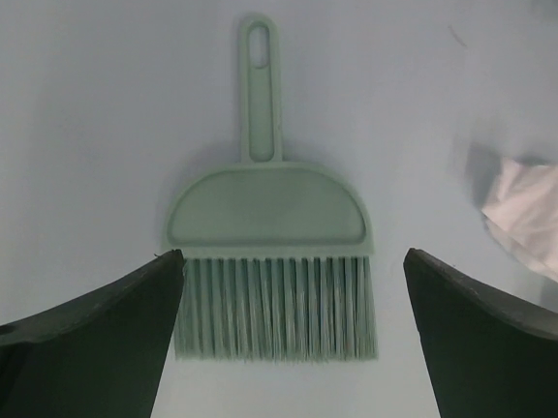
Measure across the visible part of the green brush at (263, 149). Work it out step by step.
Real size: about 19.2 cm
Endpoints: (256, 14), (274, 359)
Size in the image = sqrt((274 - 256)^2 + (359 - 14)^2) = 345 px
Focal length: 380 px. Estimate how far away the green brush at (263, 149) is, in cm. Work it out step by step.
Depth = focal length * real size / size in the image = 380 * 19.2 / 345 = 21.1 cm
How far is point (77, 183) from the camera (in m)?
0.221
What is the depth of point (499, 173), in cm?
19.5
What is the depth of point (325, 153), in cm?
20.6
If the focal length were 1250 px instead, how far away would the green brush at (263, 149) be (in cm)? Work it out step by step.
Depth = focal length * real size / size in the image = 1250 * 19.2 / 345 = 69.6 cm
